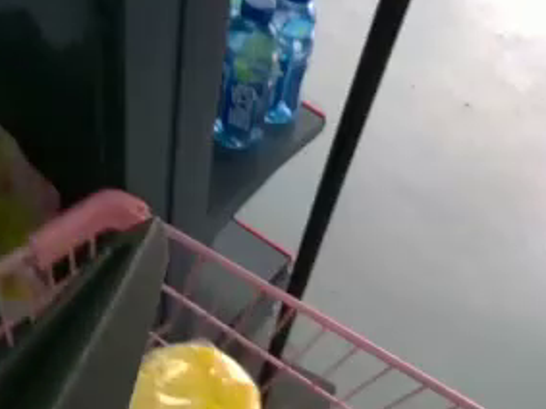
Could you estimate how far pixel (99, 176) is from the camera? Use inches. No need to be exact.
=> Close to 22 in.
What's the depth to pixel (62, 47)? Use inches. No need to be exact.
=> Somewhere near 18 in.
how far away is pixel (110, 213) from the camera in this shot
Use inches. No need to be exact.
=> Pixel (110, 213) sits about 19 in away.
